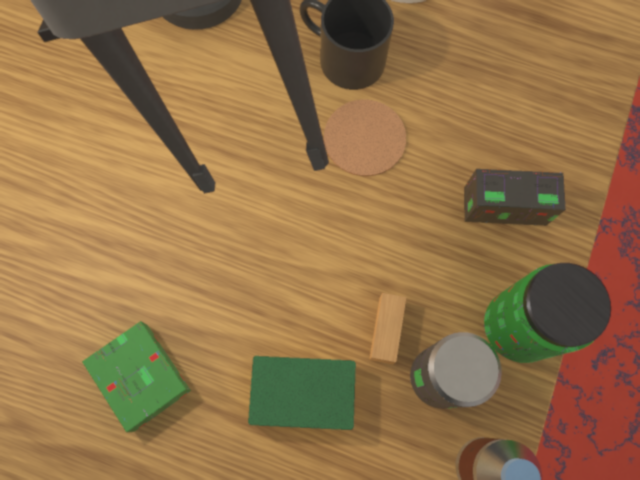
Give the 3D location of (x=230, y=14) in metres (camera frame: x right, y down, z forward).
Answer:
(-0.112, -0.282, 0.802)

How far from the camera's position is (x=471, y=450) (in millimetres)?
627

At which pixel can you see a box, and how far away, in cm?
[136, 377], 65.9 cm

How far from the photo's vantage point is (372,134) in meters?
0.76

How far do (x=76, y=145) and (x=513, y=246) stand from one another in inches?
20.65

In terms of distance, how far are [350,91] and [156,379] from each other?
15.91 inches

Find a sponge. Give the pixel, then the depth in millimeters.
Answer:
[302, 393], 649 millimeters

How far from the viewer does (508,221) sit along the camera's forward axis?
28.75 inches

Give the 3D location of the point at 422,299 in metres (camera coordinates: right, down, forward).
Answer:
(0.114, 0.066, 0.715)

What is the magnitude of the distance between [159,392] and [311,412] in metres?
0.16

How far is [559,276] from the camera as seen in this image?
57.7cm

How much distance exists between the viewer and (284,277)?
0.72 meters

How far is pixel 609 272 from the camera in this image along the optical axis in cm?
144.5

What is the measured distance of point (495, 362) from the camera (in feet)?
1.89

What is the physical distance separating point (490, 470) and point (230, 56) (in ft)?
1.82

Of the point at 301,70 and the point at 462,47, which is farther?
the point at 462,47

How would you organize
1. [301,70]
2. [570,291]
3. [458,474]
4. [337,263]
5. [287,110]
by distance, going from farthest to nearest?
[287,110], [337,263], [458,474], [570,291], [301,70]

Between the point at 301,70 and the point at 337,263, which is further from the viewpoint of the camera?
the point at 337,263

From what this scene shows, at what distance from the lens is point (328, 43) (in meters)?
0.71
